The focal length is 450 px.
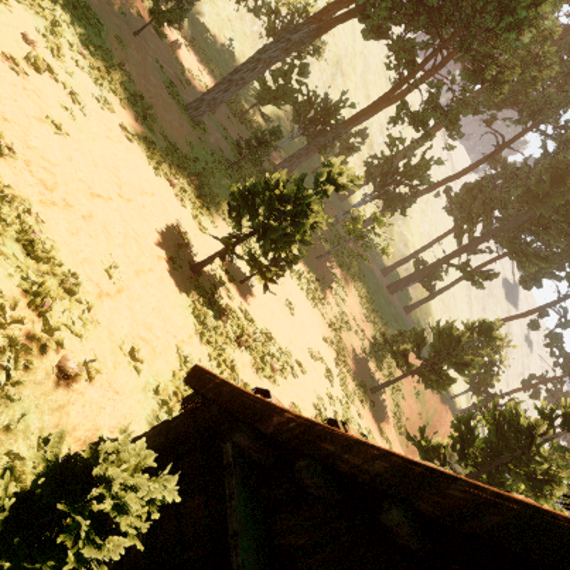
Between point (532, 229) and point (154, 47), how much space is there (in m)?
36.0

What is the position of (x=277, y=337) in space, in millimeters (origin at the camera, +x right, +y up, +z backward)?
(-347, -2191, -19461)

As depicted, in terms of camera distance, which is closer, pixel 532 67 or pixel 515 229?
pixel 532 67

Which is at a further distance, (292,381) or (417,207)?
(417,207)

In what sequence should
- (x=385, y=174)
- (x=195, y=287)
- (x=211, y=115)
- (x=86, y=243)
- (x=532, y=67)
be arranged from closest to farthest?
1. (x=86, y=243)
2. (x=195, y=287)
3. (x=211, y=115)
4. (x=532, y=67)
5. (x=385, y=174)

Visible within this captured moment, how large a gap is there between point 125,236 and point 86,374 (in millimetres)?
4528

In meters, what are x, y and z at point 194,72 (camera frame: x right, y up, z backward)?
(-6.07, 14.17, -29.14)

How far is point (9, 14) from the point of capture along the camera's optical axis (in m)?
11.8

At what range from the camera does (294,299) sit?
24.9 meters

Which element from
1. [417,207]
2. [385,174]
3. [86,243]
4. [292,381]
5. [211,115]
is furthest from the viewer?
[417,207]

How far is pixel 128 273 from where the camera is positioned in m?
10.6

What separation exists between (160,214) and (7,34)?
6.51 m

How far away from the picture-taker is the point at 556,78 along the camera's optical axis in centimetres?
3409

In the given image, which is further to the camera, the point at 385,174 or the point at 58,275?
the point at 385,174

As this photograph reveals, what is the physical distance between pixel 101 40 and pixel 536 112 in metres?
31.7

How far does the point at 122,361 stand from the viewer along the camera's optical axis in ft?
29.3

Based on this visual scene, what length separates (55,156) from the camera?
9.96 m

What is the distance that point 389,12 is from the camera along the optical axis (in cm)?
2605

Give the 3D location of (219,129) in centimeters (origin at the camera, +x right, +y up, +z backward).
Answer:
(-406, 965, -2729)

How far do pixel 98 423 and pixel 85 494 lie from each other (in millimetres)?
3751

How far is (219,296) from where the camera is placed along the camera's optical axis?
16162mm

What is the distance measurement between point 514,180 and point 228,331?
108 feet

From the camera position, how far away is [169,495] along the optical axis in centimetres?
376
